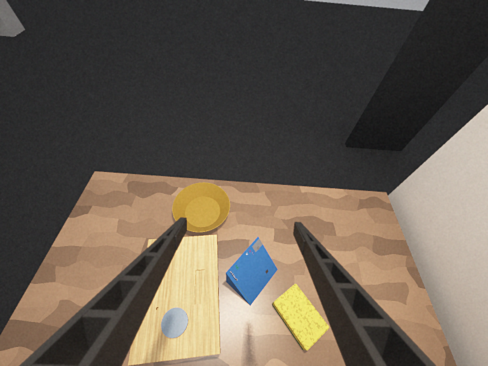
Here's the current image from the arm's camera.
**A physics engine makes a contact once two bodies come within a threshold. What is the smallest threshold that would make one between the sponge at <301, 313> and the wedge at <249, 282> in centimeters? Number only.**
2.8

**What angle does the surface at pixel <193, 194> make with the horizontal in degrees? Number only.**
49

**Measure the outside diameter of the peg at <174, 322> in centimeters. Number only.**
4.2

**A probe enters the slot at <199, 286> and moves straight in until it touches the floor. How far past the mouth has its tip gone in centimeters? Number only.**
0.4

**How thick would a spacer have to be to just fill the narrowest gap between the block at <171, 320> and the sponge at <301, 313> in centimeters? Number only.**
9.8

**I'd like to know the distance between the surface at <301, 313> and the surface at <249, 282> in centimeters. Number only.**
10.3

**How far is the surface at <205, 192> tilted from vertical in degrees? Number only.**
40

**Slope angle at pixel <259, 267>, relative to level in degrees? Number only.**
49

